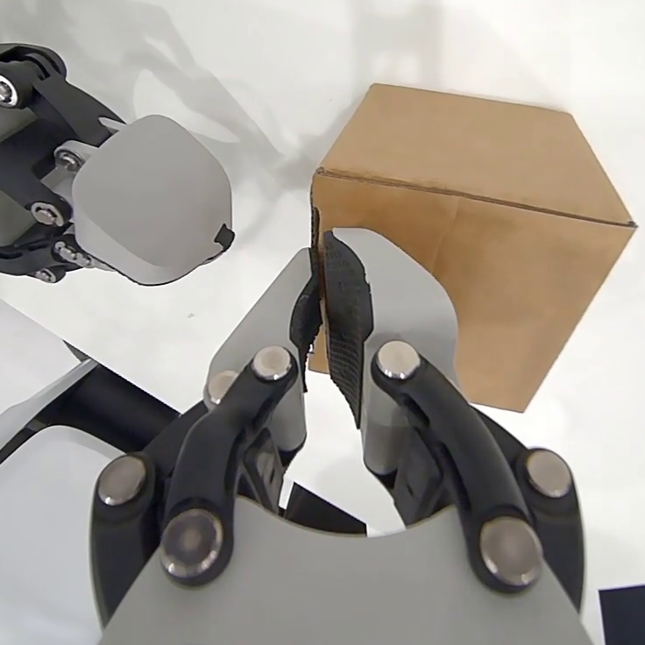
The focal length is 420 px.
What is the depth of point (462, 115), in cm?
15.3
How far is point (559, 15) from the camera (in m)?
0.14
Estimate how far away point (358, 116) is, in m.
0.15
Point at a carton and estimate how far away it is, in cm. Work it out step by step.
Location: (518, 267)
Edge pixels: (335, 143), (590, 301)
Span in the image = √((590 - 335)² + (301 - 143)²) = 300 px
Physical span ≈ 9.1 cm
Depth = focal length × physical span / span in the image = 420 × 9.1 / 300 = 12.7 cm
